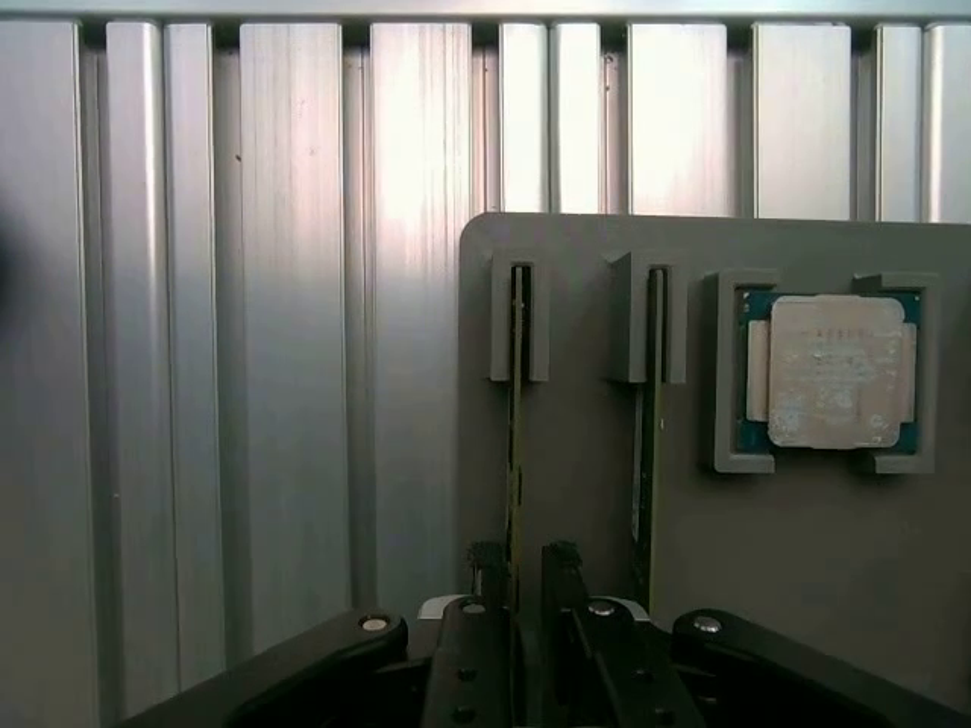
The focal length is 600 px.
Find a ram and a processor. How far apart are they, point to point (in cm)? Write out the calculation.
Ram: at (516, 395), depth: about 15.7 cm
Processor: at (835, 373), depth: about 16.6 cm
Difference across the image: about 9.0 cm
Depth difference = 16.6 - 15.7 = 0.9 cm
Distance = sqrt(difference across the image^2 + depth difference^2) = sqrt(9.0^2 + 0.9^2) = 9.0 cm
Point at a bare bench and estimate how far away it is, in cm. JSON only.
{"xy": [304, 379], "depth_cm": 18.4}
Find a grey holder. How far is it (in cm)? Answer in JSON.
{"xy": [788, 560], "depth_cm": 18.0}
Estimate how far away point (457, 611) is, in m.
0.104
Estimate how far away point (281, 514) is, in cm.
18.5
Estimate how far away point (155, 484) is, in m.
0.184
